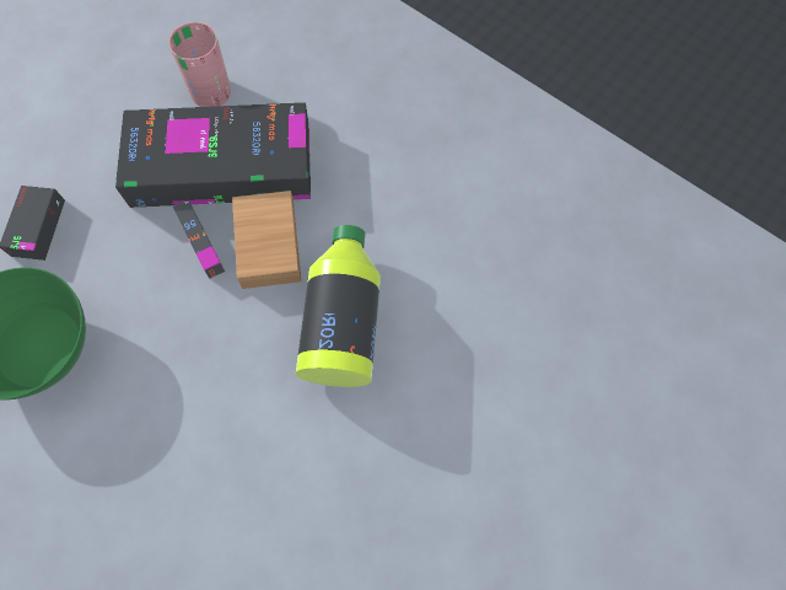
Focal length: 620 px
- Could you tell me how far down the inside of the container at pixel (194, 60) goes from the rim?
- 6.8 cm
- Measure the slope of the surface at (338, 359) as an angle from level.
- 9 deg
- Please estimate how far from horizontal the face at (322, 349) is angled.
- 17 deg
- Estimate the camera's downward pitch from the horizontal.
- 69 deg
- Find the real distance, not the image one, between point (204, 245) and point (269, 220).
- 6.5 cm
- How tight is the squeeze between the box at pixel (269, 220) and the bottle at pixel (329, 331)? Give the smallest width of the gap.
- 1.1 cm
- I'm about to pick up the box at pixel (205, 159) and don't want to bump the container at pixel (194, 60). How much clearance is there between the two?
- 2.9 cm
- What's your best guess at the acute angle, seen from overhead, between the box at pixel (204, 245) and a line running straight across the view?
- 60 deg
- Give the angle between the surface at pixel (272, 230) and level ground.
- 0 deg
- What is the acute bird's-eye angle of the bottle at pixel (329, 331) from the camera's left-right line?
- 86 deg
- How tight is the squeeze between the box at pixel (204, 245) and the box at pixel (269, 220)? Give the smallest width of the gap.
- 1.5 cm
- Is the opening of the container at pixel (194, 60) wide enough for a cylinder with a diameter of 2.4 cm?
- yes
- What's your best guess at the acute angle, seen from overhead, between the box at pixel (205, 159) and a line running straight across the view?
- 4 deg
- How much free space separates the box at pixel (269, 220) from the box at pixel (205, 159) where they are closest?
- 0.5 cm
